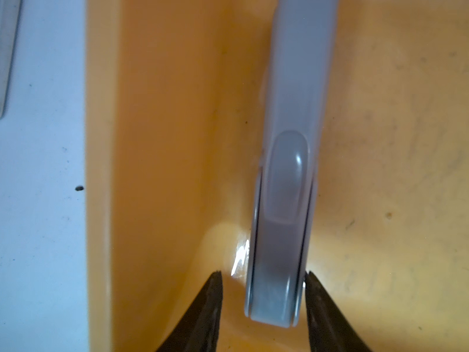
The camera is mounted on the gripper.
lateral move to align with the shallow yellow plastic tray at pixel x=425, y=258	98 mm to the right
